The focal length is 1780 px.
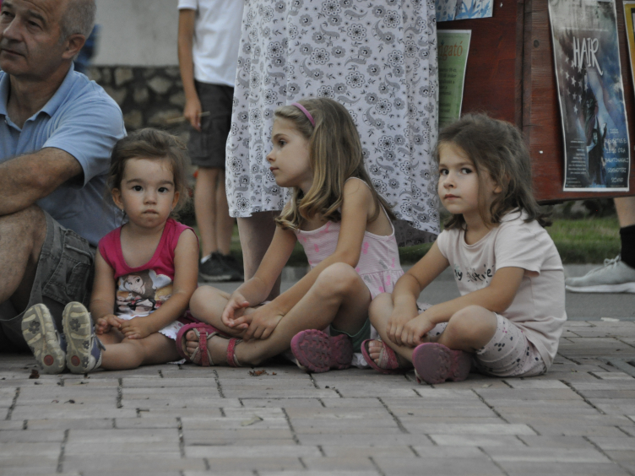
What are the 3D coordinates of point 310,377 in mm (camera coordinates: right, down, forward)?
(-24, 462, 5883)

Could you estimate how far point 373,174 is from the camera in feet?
23.2

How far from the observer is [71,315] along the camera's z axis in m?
5.59

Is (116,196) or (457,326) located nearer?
(457,326)

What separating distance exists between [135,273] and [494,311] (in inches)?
58.6

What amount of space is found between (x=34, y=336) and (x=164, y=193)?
117cm

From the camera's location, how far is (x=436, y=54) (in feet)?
23.5

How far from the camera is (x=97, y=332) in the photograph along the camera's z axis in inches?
247

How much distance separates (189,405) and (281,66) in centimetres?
247

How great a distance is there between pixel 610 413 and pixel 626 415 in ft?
0.20

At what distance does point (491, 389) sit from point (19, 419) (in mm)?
1573

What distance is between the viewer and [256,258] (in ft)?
25.6

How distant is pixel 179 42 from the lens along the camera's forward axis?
1073 cm

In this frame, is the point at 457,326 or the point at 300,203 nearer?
the point at 457,326

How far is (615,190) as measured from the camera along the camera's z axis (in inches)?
277

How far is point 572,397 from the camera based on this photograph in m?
5.33

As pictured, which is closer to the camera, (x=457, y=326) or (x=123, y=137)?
(x=457, y=326)

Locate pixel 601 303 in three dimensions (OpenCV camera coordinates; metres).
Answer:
(1.51, 0.35, 9.46)

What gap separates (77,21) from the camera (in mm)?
6865

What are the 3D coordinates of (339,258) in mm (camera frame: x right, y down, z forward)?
(76, 73, 6305)

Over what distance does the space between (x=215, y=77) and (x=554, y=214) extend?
8.35 m
